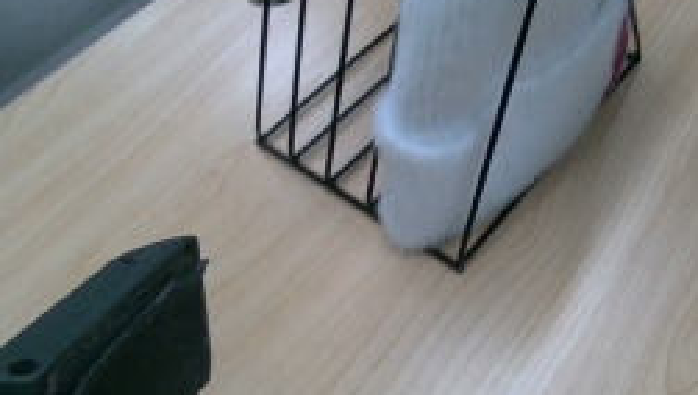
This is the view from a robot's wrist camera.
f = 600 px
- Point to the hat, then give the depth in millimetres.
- (490, 70), 246 mm
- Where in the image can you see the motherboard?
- I can't see the motherboard here.
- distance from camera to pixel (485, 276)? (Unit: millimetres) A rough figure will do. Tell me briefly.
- About 296 mm.
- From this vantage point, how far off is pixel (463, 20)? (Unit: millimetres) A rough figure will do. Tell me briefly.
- Around 227 mm.
